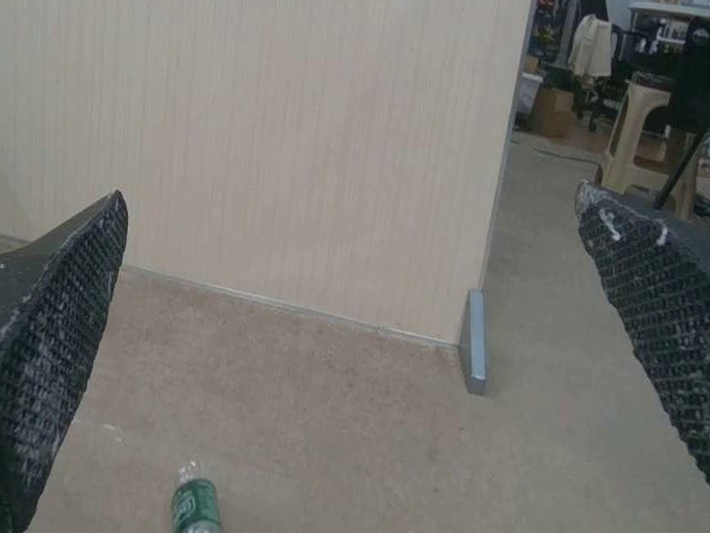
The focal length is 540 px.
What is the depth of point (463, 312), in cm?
110.9
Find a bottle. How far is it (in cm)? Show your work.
Pixel: (194, 505)
Edge pixels: (171, 510), (216, 503)
Size in pixels = sqrt((216 - 171)**2 + (510 - 503)**2) = 46 px
Physical size ~ 5.5 cm
Depth = focal length * physical size / size in pixels = 540 * 5.5 / 46 = 64.6 cm
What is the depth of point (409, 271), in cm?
109.8
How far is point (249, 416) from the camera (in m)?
0.839
